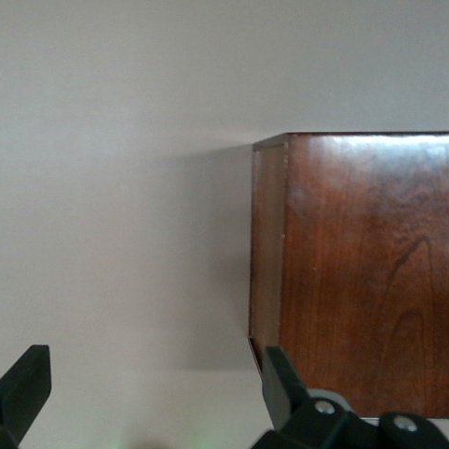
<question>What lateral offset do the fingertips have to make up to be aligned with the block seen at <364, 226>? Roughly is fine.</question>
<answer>Right by 22 cm.</answer>
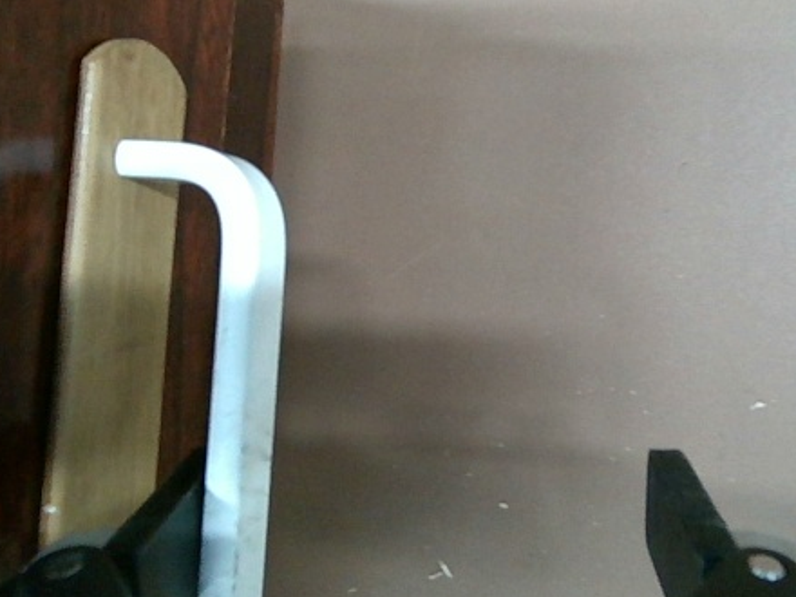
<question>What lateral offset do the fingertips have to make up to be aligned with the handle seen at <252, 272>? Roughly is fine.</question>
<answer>Left by 3 cm.</answer>
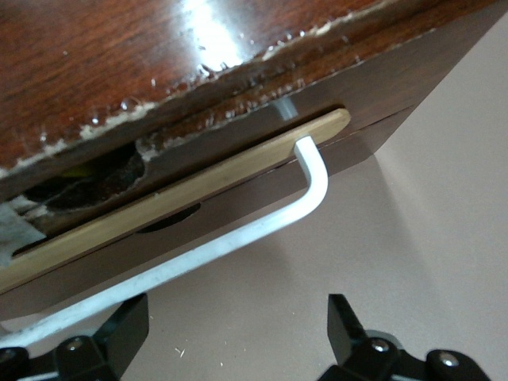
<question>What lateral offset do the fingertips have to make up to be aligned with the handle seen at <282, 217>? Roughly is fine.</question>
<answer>Right by 2 cm.</answer>
